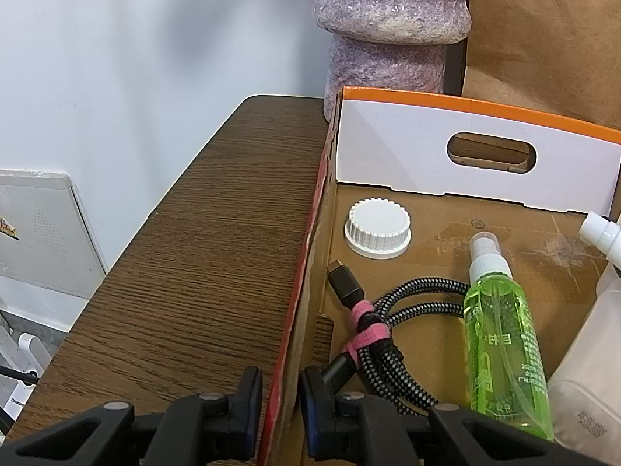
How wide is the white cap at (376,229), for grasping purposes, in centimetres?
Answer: Roughly 3.9 centimetres.
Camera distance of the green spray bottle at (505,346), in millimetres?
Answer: 164 millimetres or so.
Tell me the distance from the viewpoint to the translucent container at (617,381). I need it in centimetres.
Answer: 13.1 centimetres from the camera.
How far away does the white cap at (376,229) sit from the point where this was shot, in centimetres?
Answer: Around 24.5 centimetres.
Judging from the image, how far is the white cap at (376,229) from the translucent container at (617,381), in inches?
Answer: About 6.1 inches, straight-line.
